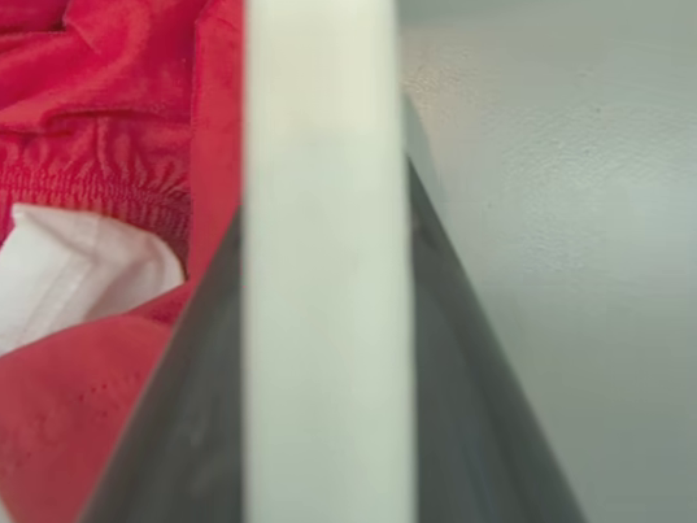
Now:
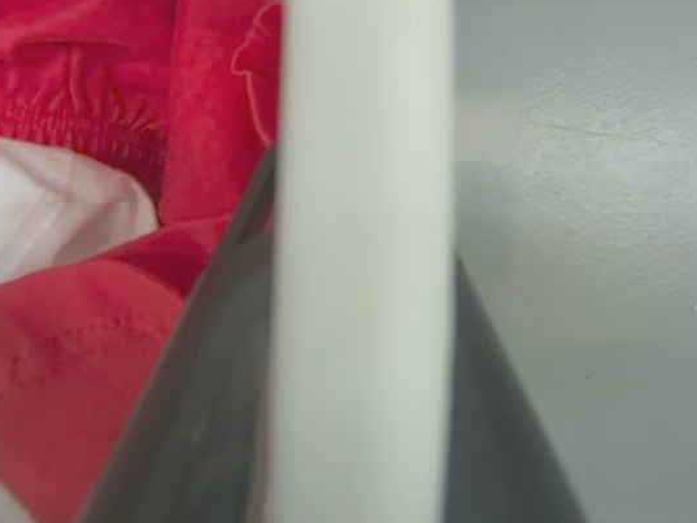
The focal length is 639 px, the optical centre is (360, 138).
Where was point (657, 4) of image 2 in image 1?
[586, 51]
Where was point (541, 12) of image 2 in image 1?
[486, 70]
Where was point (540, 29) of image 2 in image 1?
[487, 85]
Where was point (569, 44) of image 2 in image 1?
[514, 95]
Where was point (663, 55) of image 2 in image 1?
[599, 94]
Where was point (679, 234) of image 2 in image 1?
[642, 256]
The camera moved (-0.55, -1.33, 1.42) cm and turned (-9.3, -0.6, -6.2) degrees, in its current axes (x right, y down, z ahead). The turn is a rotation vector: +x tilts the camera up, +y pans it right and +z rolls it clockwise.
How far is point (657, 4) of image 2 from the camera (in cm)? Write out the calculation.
In image 1: (586, 51)
Lens distortion: small
With the camera's turn undone = (586, 51) rotated by (9.3, 0.6, 6.2) degrees = (615, -32)
Shift in x = 615 - 657 = -42 px
Pixels from centre = 615 - 360 = 255 px
Depth = (focal length · move right - pixels from centre · move ahead) / shift = (639 · (-0.55) - 255 · 1.42) / (-42) = (-351.45 - 362.1) / (-42) = -713.55 / (-42) = 17.0 cm
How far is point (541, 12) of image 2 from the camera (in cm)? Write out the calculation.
In image 1: (486, 70)
Lens distortion: small
With the camera's turn undone = (486, 70) rotated by (9.3, 0.6, 6.2) degrees = (509, -23)
Shift in y = -23 - 12 = -35 px
Pixels from centre = -23 - 138 = -161 px
Depth = (focal length · move down - pixels from centre · move ahead) / shift = (639 · (-1.33) - (-161) · 1.42) / (-35) = (-849.87 - (-228.62)) / (-35) = -621.25 / (-35) = 17.8 cm
